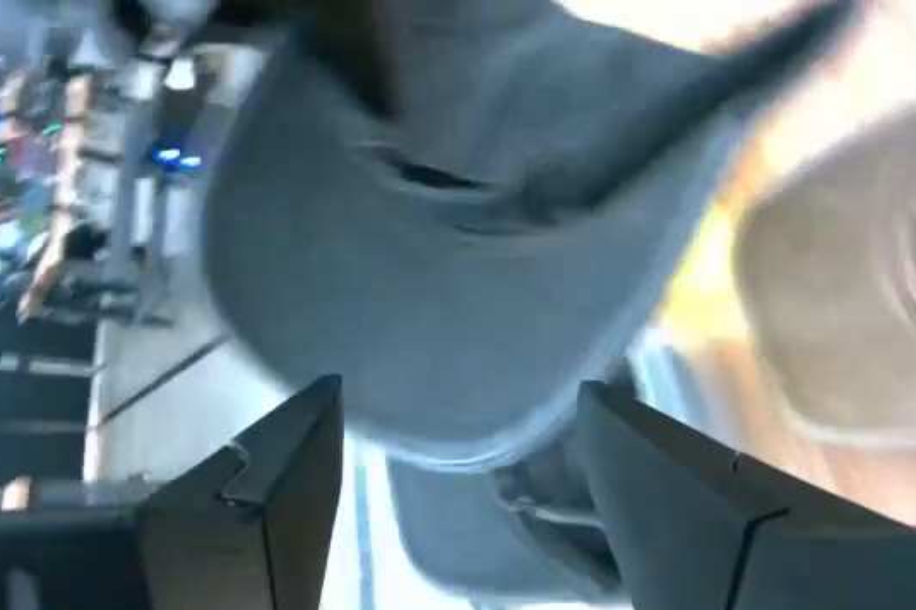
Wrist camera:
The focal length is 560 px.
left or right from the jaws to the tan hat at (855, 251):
Right
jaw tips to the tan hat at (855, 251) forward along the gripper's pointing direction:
19 centimetres
